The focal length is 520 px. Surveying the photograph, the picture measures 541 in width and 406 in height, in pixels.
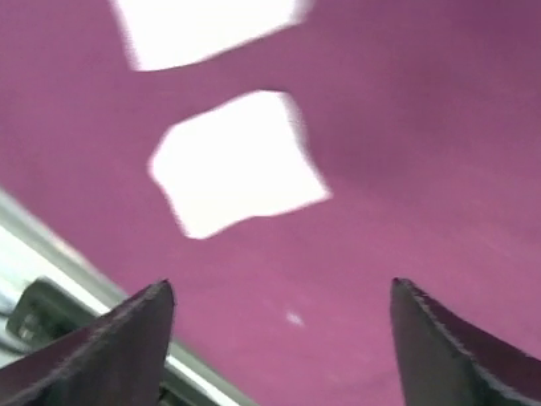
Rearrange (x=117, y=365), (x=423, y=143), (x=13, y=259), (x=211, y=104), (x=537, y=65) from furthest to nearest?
(x=13, y=259) → (x=211, y=104) → (x=423, y=143) → (x=537, y=65) → (x=117, y=365)

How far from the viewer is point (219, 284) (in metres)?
0.264

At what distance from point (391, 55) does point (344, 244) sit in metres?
0.085

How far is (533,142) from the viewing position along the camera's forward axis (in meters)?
0.166

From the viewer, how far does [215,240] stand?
0.812ft

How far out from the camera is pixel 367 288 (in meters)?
0.228

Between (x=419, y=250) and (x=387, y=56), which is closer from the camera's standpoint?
(x=387, y=56)

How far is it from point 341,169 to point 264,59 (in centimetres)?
5.1

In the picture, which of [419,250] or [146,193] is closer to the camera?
[419,250]

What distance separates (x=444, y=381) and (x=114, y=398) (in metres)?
0.064

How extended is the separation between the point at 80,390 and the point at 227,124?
136mm

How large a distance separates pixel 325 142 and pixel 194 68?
58 millimetres

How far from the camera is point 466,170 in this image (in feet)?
0.592

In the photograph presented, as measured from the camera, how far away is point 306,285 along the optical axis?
0.242 meters

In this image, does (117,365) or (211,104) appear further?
(211,104)

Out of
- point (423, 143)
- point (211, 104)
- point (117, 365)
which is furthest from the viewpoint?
point (211, 104)

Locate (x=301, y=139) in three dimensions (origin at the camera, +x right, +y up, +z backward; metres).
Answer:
(0.012, 0.024, -0.200)

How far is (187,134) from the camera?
0.717 ft

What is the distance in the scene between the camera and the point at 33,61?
227 millimetres

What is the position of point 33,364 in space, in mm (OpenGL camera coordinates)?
(-41, -28, -92)

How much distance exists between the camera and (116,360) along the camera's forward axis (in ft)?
0.342

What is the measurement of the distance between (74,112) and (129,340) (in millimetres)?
151

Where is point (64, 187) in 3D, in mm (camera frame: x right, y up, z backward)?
(-102, 8, -264)
